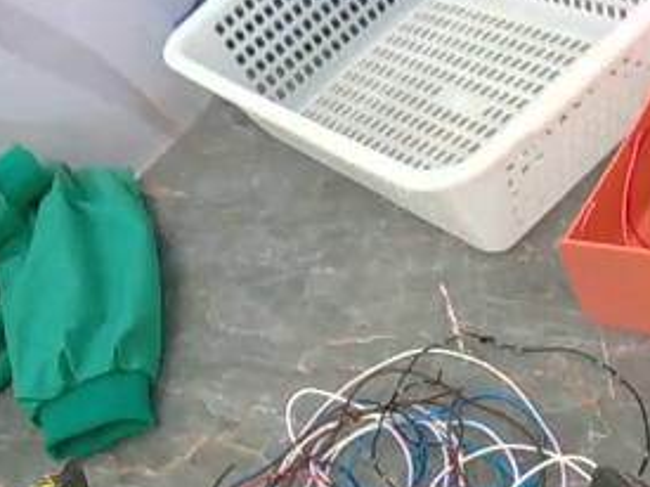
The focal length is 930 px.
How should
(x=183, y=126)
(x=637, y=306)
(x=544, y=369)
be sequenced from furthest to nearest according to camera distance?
1. (x=183, y=126)
2. (x=544, y=369)
3. (x=637, y=306)

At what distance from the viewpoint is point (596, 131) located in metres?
0.542

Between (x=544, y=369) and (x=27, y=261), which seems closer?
(x=544, y=369)

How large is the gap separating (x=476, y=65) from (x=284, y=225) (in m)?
0.187

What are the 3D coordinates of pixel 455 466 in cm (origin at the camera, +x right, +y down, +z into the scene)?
(6.8, 11.7, 47.1)

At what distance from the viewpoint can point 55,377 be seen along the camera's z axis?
0.596 m

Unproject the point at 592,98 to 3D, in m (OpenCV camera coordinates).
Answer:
(0.147, -0.078, 0.515)

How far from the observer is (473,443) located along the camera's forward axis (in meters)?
0.480

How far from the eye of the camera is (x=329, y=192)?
2.249 feet

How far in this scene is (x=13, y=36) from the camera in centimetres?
80.4

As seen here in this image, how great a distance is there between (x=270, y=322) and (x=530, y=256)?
0.176 metres

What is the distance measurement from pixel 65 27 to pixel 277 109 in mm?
328

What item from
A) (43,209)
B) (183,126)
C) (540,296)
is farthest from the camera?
(183,126)

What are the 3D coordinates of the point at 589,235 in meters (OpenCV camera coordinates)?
(0.140, -0.004, 0.487)

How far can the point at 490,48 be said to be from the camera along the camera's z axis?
0.711m

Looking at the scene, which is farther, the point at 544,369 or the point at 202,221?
the point at 202,221

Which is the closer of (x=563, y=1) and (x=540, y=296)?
(x=540, y=296)

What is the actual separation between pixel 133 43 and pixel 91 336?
35.6 centimetres

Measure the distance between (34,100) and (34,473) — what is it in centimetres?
35.5

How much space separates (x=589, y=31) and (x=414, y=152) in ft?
0.489

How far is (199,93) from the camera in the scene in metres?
0.934

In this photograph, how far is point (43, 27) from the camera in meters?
0.818

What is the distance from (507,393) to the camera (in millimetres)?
496
